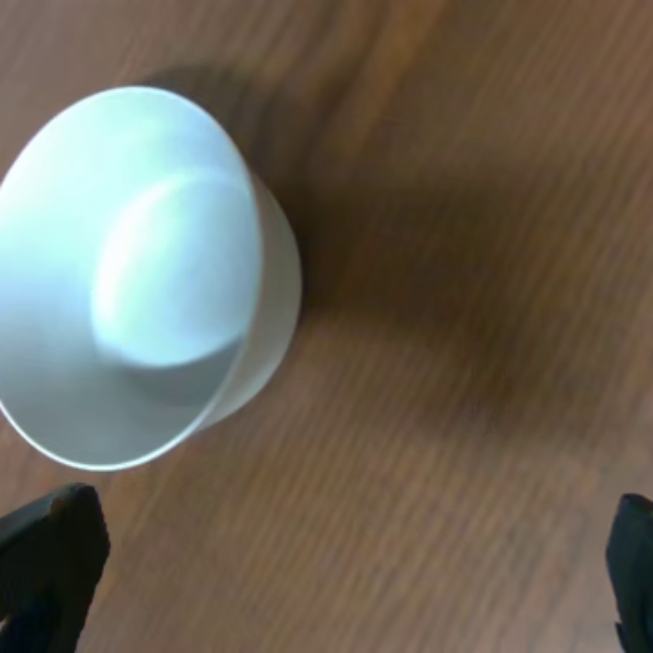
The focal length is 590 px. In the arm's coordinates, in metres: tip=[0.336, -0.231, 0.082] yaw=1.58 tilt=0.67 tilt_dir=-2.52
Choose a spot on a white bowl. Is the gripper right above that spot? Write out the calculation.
White bowl: pixel (138, 269)
Spot straight below the gripper: (473, 469)
Gap right in the image ≈ -0.132 m
Gap up in the image ≈ 0.070 m
Image right, in the arm's axes = (cos(yaw), sin(yaw)) = (cos(1.58), sin(1.58)) = (-0.009, 1.000)
Image up, in the arm's axes = (-sin(yaw), cos(yaw)) = (-1.000, -0.009)
Move = gap right × image right + gap up × image up = -0.132 × (-0.009, 1.000) + 0.070 × (-1.000, -0.009) = (-0.069, -0.133) m
Target = tip + move = (0.336, -0.231) + (-0.069, -0.133) = (0.267, -0.364) m
Distance to move = √((-0.069)² + (-0.133)²) = 0.150 m
Lined up (within 0.02 m)? 0.150 ≥ 0.02, so no
